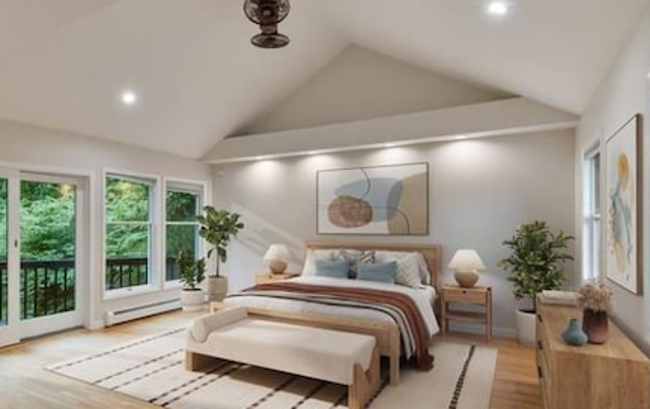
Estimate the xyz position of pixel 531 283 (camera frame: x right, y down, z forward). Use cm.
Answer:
(214, 86, 476)

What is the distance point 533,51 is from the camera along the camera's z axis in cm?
365

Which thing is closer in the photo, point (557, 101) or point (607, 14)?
point (607, 14)

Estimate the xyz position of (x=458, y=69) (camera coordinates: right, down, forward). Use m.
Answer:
(1.42, -1.47, 5.10)

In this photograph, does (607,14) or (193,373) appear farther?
(193,373)

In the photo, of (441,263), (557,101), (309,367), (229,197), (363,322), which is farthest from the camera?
(229,197)

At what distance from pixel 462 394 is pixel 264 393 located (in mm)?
1519

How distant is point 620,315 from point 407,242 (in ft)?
9.79

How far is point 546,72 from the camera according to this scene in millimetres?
3968

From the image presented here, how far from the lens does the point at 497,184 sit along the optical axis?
543cm

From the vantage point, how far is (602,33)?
299 centimetres

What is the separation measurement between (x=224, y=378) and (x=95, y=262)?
8.80 feet

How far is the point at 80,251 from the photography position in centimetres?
490

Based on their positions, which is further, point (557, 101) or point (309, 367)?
point (557, 101)

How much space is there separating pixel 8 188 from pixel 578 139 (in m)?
6.06

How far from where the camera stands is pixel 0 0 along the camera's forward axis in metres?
2.14

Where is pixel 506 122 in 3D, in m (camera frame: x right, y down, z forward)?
(1.94, -0.87, 5.07)

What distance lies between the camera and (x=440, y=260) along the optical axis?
5524 millimetres

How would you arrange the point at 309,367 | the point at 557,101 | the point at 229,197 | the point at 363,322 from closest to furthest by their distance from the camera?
the point at 309,367 → the point at 363,322 → the point at 557,101 → the point at 229,197

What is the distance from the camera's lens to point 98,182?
5.03 m

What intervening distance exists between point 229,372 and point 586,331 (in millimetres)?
2600

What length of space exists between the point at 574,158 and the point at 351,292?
2.93m

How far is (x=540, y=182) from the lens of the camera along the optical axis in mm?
5251
